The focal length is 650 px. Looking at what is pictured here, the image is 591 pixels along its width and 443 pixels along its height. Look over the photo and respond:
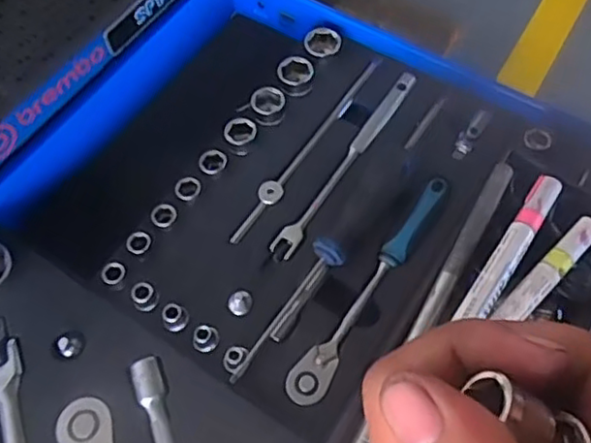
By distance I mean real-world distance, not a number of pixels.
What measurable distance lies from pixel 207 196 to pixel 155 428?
16.2 cm

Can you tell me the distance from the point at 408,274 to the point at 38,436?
254 mm

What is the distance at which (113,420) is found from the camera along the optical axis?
402 mm

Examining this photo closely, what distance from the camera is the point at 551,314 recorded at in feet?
1.25

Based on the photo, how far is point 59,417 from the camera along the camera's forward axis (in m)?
0.40

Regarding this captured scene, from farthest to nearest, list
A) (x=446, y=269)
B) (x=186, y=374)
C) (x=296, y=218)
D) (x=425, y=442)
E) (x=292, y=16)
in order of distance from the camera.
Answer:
1. (x=292, y=16)
2. (x=296, y=218)
3. (x=186, y=374)
4. (x=446, y=269)
5. (x=425, y=442)

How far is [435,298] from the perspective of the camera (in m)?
0.37

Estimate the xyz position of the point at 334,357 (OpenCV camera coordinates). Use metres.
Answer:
(0.025, 0.086, 0.414)

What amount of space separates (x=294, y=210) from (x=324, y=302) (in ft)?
0.24

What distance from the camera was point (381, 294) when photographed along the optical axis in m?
0.44

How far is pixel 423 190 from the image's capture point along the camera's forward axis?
1.532 feet

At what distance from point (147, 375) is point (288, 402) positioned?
0.09 meters

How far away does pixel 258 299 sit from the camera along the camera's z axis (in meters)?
0.44

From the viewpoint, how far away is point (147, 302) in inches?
17.05

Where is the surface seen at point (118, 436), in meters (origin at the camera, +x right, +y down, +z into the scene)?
(-0.106, 0.129, 0.397)

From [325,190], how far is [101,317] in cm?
17.6

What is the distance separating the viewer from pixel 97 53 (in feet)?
1.53

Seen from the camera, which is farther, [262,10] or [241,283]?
[262,10]

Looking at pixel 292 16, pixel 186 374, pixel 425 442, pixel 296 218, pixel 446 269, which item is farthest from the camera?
pixel 292 16

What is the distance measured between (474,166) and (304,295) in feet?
0.53

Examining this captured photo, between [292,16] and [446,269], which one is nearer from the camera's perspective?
[446,269]

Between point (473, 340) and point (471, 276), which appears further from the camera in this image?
point (471, 276)

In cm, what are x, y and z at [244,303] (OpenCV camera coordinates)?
(-3.3, 5.4, 43.1)
